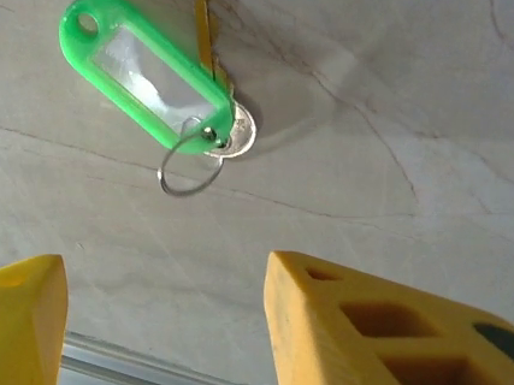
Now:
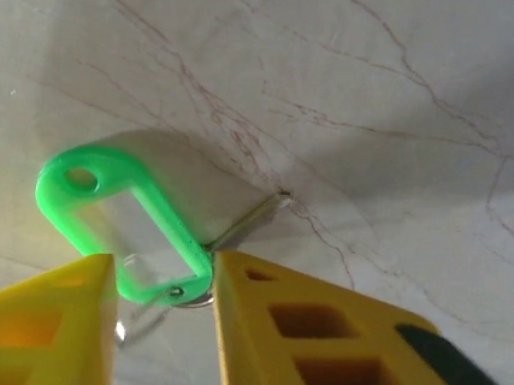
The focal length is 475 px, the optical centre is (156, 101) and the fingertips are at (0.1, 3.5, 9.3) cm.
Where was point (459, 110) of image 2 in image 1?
out of view
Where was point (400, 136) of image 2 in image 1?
out of view
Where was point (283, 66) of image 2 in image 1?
out of view
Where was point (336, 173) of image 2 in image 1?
[317, 18]
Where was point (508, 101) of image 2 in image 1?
out of view
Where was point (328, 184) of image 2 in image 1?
[313, 31]
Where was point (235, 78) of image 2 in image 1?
out of view
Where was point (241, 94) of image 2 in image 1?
out of view
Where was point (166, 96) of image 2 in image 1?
out of view
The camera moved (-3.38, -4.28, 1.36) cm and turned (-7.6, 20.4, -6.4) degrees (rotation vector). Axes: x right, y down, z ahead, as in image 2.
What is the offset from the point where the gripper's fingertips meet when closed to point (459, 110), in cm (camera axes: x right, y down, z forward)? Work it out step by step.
Match in image 1: out of view, so can't triangulate
Depth by eye ≈ 8.0 cm
Right of the camera = (x − centre x) × depth ÷ focal length = (459 − 156) × 8.0 ÷ 475 = 5.1 cm
Down from the camera = (y − centre y) × depth ÷ focal length = (110 − 101) × 8.0 ÷ 475 = 0.2 cm
Offset = (right, down, depth) − fingertips = (5.1, 0.2, 8.0) − (0.1, 3.5, 9.3) = (5.0, -3.3, -1.3) cm
Would closing now pinch that exact spot? no
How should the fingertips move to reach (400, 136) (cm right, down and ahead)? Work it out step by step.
Match in image 1: out of view, so can't triangulate
Depth by eye ≈ 8.3 cm
Right of the camera = (x − centre x) × depth ÷ focal length = (400 − 156) × 8.3 ÷ 475 = 4.3 cm
Down from the camera = (y − centre y) × depth ÷ focal length = (136 − 101) × 8.3 ÷ 475 = 0.6 cm
Offset = (right, down, depth) − fingertips = (4.3, 0.6, 8.3) − (0.1, 3.5, 9.3) = (4.2, -2.9, -1.0) cm
Would closing now pinch that exact spot? no
